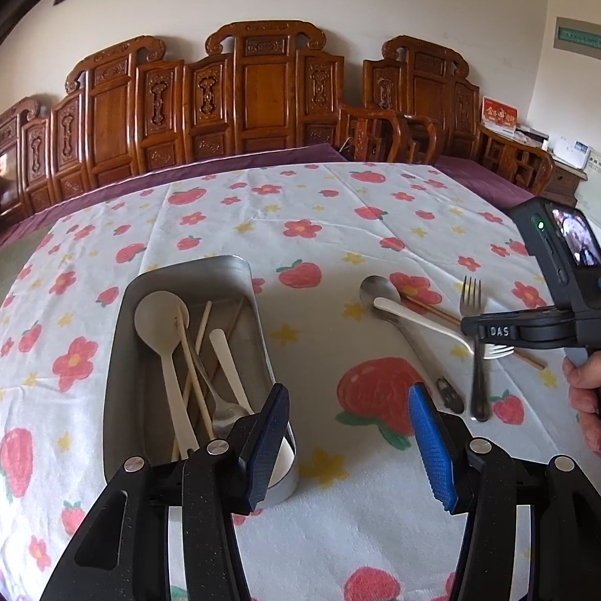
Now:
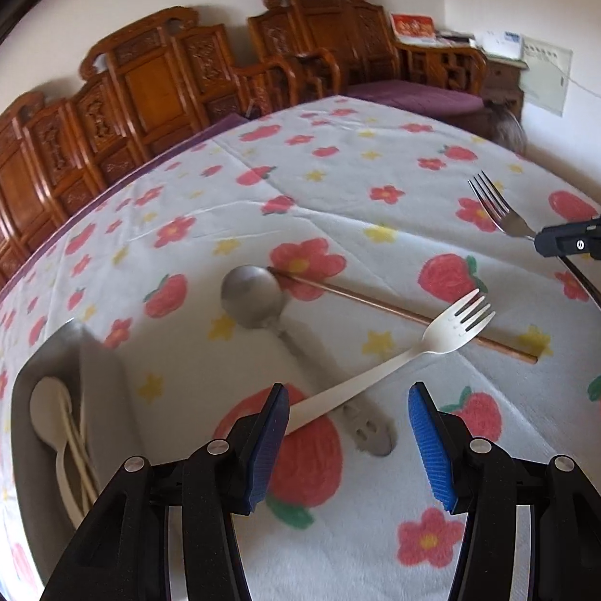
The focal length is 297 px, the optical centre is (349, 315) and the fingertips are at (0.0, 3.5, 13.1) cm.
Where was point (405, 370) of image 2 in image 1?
[473, 370]
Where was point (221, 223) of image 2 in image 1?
[346, 240]
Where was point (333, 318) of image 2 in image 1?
[433, 329]
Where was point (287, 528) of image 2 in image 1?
[391, 448]
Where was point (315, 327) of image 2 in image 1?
[422, 331]
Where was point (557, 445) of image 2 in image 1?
[555, 442]
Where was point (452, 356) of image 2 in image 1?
[500, 370]
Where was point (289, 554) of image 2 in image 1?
[389, 467]
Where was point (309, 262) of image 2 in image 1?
[417, 291]
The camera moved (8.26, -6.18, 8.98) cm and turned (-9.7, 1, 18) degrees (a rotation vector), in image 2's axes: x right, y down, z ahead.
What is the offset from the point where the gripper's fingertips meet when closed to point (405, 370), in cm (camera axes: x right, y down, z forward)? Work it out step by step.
Match in image 1: (473, 370)
Lens distortion: small
Without the rotation = (473, 370) rotated by (9.7, -1, -18) degrees = (469, 280)
Shift in y = 280 − 370 = -90 px
Pixels from centre = 280 − 315 = -35 px
Depth = (focal length × move down − pixels from centre × move ahead) / shift = (297 × (-6.18) − (-35) × 8.98) / (-90) = (-1835.46 − (-314.3)) / (-90) = -1521.16 / (-90) = 16.9 cm
Right of the camera = (x − centre x) × depth / focal length = (405 − 349) × 16.9 / 297 = 3.2 cm
Down from the camera = (y − centre y) × depth / focal length = (370 − 315) × 16.9 / 297 = 3.1 cm
From the fingertips = (right, down, depth) − fingertips = (3.2, 3.1, 16.9) − (0.0, 3.5, 13.1) = (3.2, -0.4, 3.8) cm
Is that point where the fingertips would close? no
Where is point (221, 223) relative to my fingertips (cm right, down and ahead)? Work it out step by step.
Match in image 1: (346, 240)
Lens distortion: too large to triangulate
Estimated depth ≈ 27.9 cm
Right of the camera ≈ -13.5 cm
Down from the camera ≈ -9.6 cm
From the fingertips = (right, down, depth) − fingertips = (-13.5, -9.6, 27.9) − (0.0, 3.5, 13.1) = (-13.5, -13.1, 14.8) cm
Is that point where the fingertips would close? no
